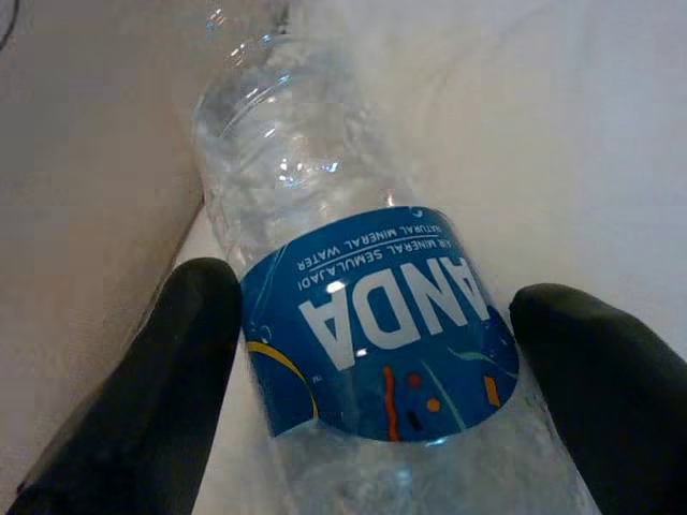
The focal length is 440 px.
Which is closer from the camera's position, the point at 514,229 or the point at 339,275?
the point at 339,275

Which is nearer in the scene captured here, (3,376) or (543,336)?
(543,336)

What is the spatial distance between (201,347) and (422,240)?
4.6 cm

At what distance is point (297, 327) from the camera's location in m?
0.083

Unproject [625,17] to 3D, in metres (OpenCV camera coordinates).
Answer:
(0.094, -0.082, 0.148)

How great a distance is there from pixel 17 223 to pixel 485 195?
6.25 inches

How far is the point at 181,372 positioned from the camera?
66 millimetres

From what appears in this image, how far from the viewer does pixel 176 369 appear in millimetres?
65

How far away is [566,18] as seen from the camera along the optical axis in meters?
0.156

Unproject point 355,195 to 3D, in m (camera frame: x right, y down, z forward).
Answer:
(0.002, -0.015, 0.106)

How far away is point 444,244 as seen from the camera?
9.2 cm

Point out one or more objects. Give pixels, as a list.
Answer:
- clear plastic water bottle (365, 323)

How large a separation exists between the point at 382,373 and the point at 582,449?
40 mm

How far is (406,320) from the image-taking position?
79 mm

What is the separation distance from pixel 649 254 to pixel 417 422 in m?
0.088

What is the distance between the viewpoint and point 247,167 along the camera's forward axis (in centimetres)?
11.6

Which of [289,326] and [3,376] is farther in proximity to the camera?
[3,376]

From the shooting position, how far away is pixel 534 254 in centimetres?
12.9
